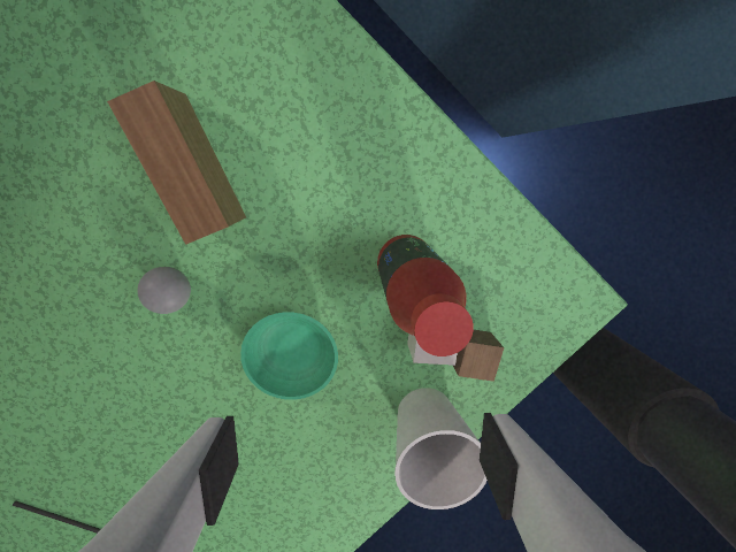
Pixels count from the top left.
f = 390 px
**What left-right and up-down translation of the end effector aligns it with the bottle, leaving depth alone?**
3.6 centimeters right, 0.2 centimeters up

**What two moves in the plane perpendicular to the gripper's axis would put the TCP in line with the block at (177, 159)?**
11.9 centimeters left, 7.3 centimeters up

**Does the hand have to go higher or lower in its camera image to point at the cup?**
down

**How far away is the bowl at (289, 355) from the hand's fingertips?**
25.5 centimeters

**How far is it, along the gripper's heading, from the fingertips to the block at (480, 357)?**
20.4 centimeters

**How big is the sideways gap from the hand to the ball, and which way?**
14.8 centimeters left

